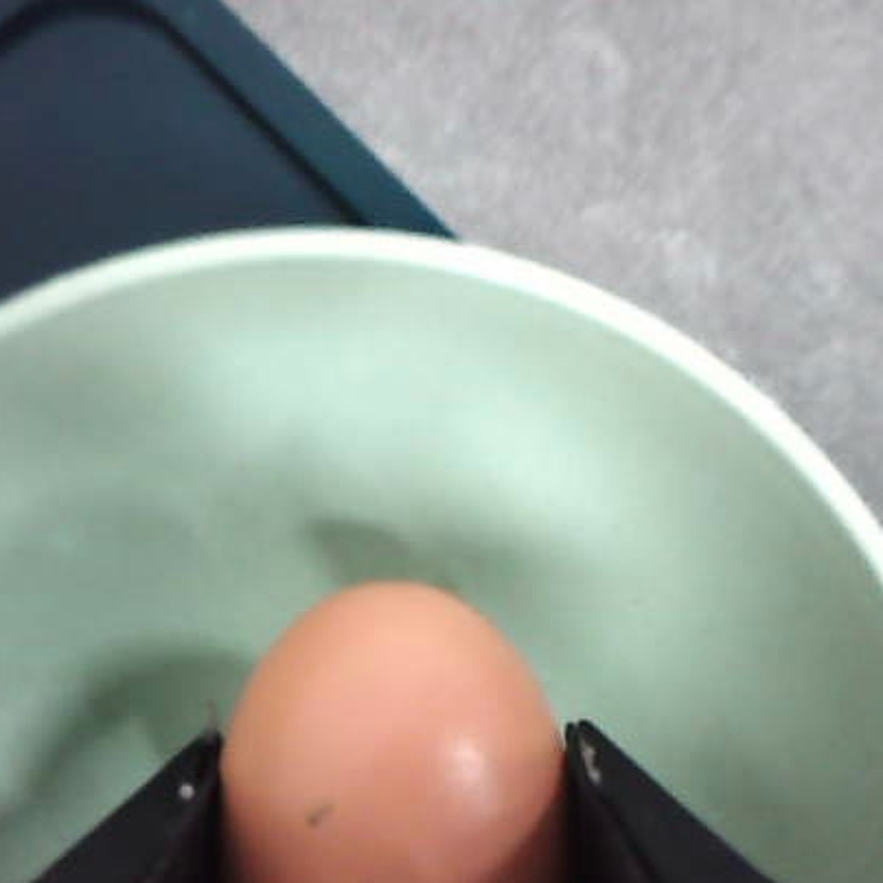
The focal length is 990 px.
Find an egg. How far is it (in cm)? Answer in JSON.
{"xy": [397, 873], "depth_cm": 9.9}
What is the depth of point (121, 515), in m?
0.13
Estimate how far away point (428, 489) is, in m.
0.14
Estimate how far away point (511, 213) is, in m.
0.18
